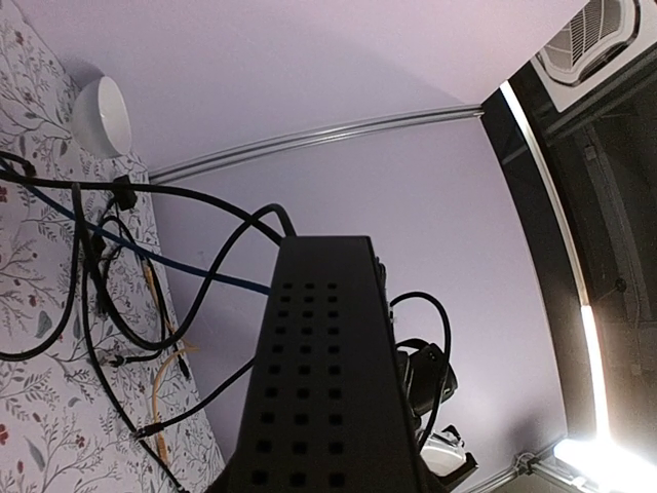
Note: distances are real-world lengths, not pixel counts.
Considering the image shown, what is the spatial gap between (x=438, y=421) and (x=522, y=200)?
2.11m

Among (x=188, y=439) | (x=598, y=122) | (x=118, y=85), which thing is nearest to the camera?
(x=118, y=85)

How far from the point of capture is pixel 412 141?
0.91 m

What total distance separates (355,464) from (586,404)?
2.83 meters

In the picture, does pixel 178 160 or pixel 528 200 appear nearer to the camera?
pixel 178 160

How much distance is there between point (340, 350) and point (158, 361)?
1.820 feet

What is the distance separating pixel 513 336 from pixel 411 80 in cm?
71.6

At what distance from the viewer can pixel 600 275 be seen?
202.7 cm

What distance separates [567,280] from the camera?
200.5cm

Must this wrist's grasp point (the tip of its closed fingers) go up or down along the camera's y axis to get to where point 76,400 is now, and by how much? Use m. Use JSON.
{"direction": "down", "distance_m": 0.103}

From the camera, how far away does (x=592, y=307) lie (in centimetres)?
170.0

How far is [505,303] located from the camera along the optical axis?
864 millimetres

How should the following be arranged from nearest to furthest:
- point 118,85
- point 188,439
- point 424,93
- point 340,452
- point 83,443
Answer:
point 340,452
point 83,443
point 118,85
point 188,439
point 424,93

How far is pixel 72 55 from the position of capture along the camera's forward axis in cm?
34.6

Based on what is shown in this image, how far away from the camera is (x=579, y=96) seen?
1.54 metres

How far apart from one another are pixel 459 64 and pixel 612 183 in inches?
75.78

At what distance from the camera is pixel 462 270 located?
0.86 metres

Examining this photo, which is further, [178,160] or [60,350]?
[178,160]

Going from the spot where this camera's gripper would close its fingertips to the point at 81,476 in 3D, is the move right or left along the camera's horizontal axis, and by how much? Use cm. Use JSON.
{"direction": "left", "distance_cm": 22.0}

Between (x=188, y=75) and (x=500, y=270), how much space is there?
877 mm

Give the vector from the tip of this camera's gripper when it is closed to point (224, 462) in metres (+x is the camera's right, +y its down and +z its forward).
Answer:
(-0.222, 0.433, 0.548)

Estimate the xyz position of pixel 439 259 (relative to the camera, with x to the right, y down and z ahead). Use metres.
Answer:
(0.292, 0.045, 0.859)

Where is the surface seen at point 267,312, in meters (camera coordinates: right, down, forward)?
(-0.012, 0.015, 0.072)

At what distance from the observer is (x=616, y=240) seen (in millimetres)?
1840

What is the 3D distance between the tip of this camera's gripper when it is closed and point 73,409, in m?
0.30

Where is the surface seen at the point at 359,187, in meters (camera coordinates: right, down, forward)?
(0.086, -0.135, 0.861)

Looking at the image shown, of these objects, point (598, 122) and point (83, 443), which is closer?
point (83, 443)
